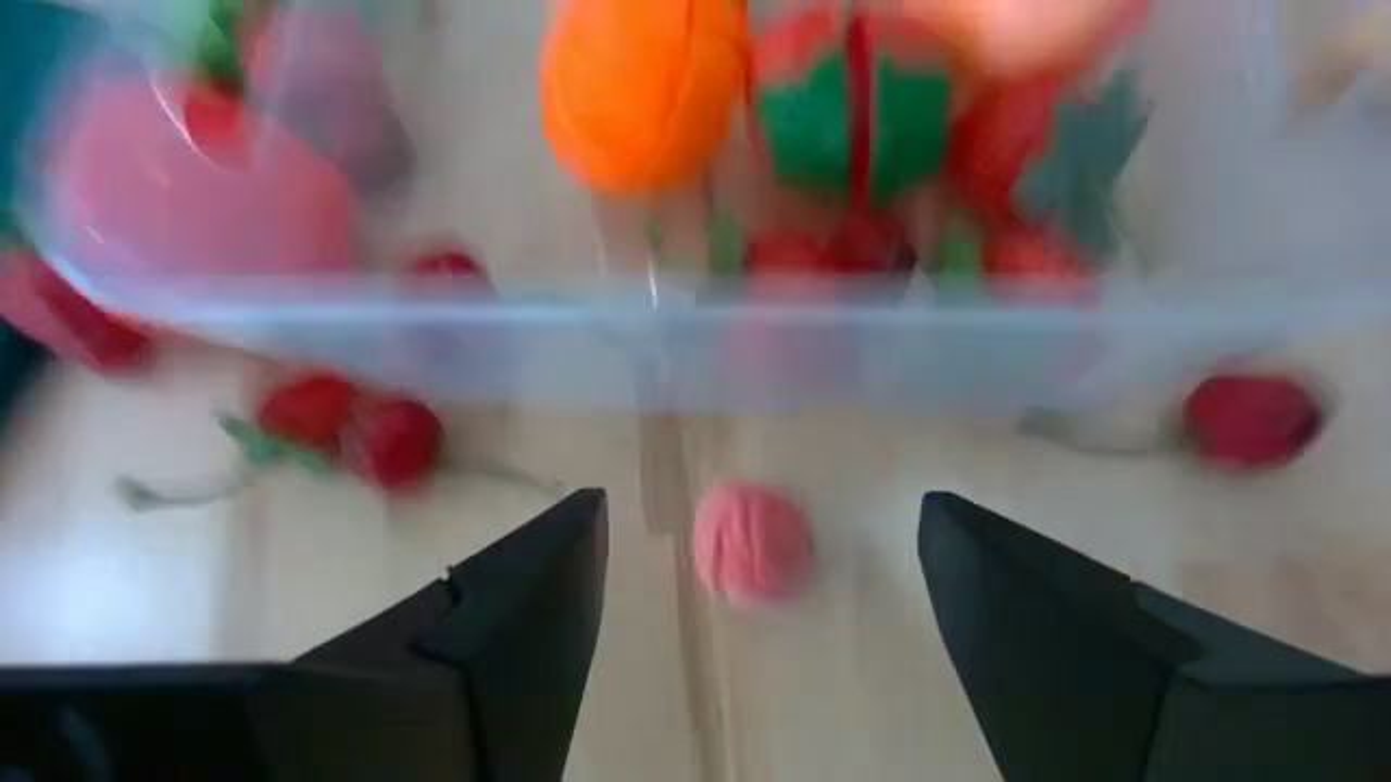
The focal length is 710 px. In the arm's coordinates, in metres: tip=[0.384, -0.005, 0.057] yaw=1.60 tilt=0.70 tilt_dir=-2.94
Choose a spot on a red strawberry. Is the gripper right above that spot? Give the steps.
Red strawberry: pixel (394, 452)
Where the gripper would land: (780, 557)
Gap right in the image ≈ -0.085 m
Gap up in the image ≈ 0.023 m
Image right, in the arm's axes = (cos(yaw), sin(yaw)) = (cos(1.60), sin(1.60)) = (-0.029, 1.000)
Image up, in the arm's axes = (-sin(yaw), cos(yaw)) = (-1.000, -0.029)
Move = gap right × image right + gap up × image up = -0.085 × (-0.029, 1.000) + 0.023 × (-1.000, -0.029) = (-0.021, -0.086) m
Goal = tip + move = (0.384, -0.005) + (-0.021, -0.086) = (0.363, -0.091) m
Length of the move = √((-0.021)² + (-0.086)²) = 0.089 m
Lined up (within 0.02 m)? 0.089 ≥ 0.02, so no
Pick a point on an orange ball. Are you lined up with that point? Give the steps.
Orange ball: pixel (644, 57)
Where the gripper would land: (780, 557)
Gap right in the image ≈ -0.020 m
Gap up in the image ≈ 0.090 m
Image right, in the arm's axes = (cos(yaw), sin(yaw)) = (cos(1.60), sin(1.60)) = (-0.029, 1.000)
Image up, in the arm's axes = (-sin(yaw), cos(yaw)) = (-1.000, -0.029)
Move = gap right × image right + gap up × image up = -0.020 × (-0.029, 1.000) + 0.090 × (-1.000, -0.029) = (-0.089, -0.023) m
Goal = tip + move = (0.384, -0.005) + (-0.089, -0.023) = (0.295, -0.028) m
Length of the move = √((-0.089)² + (-0.023)²) = 0.092 m
Lined up (within 0.02 m)? 0.092 ≥ 0.02, so no
